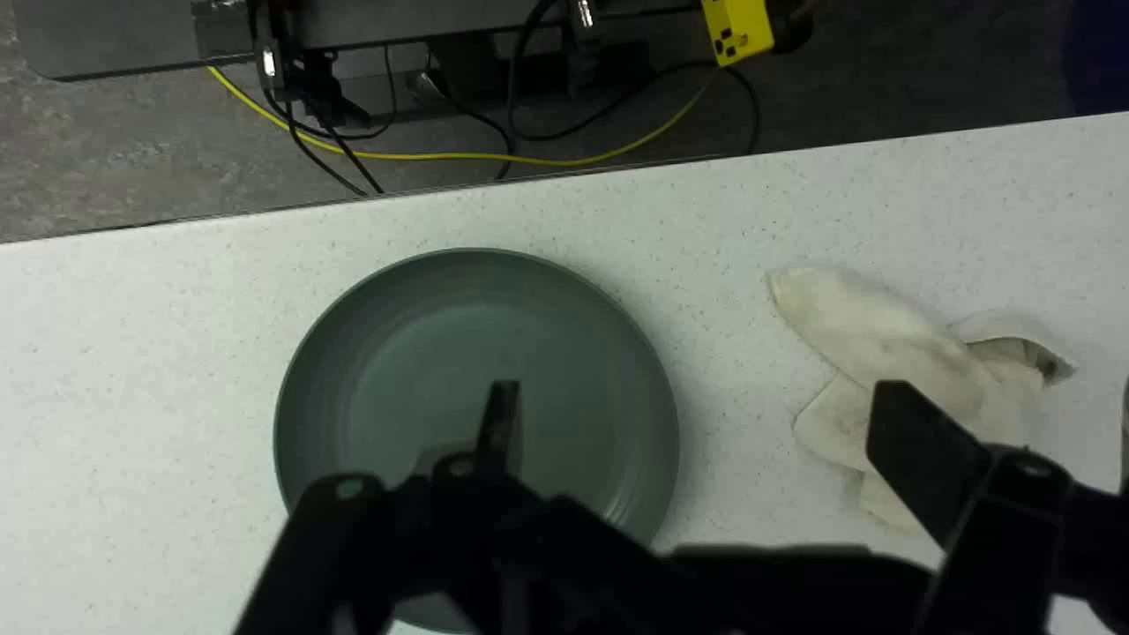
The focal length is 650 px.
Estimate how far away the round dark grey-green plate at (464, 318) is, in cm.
40.5
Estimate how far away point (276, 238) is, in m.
0.420
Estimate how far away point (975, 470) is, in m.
0.121
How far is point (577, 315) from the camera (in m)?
0.422
